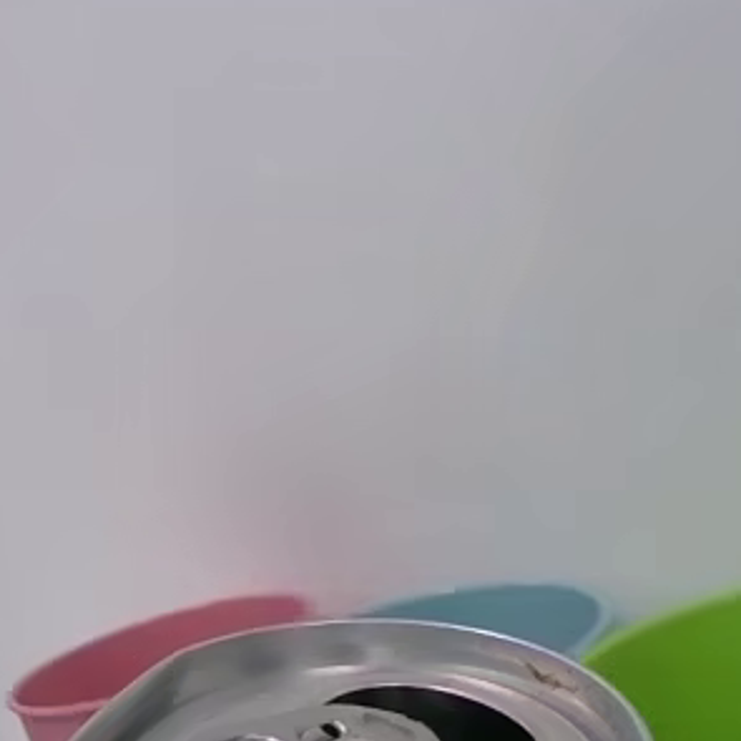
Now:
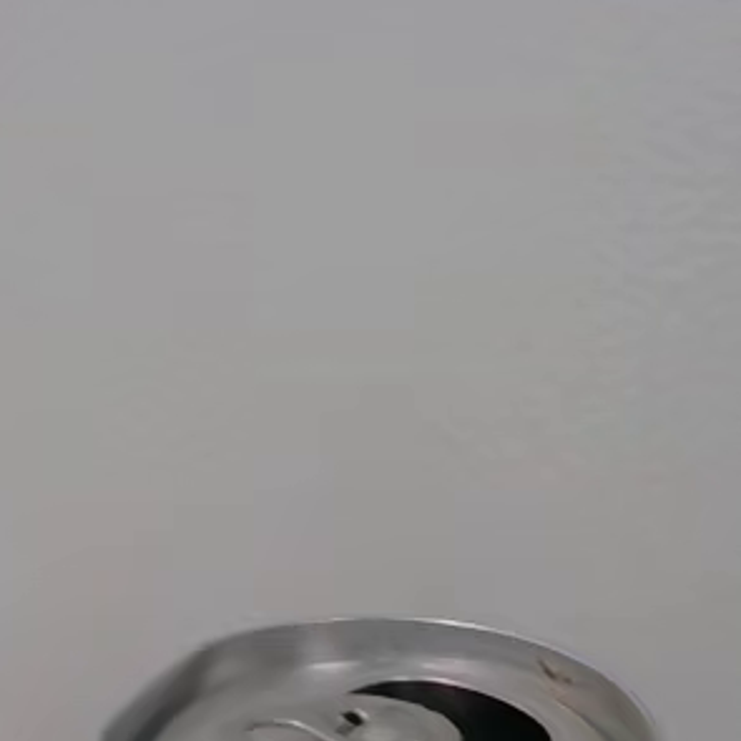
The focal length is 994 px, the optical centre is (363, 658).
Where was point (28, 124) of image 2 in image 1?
[232, 119]
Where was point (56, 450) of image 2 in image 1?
[260, 285]
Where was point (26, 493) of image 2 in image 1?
[247, 312]
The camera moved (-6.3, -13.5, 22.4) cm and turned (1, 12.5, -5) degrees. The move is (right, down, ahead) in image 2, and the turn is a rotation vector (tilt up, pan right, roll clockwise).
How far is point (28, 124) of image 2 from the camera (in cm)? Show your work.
Match in image 1: (232, 119)
Lens distortion: too large to triangulate
Depth by eye ≈ 23.2 cm
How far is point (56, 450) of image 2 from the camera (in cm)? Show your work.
Match in image 1: (260, 285)
Lens distortion: small
Without the rotation = (260, 285) rotated by (-1, -12.5, 5) degrees = (68, 271)
Shift in y = 271 - 450 = -179 px
Pixels from centre = 271 - 658 = -387 px
Depth = (focal length · move down - pixels from centre · move ahead) / shift = (994 · (-13.5) - (-387) · 22.4) / (-179) = (-13419 - (-8668.8)) / (-179) = -4750.2 / (-179) = 26.5 cm
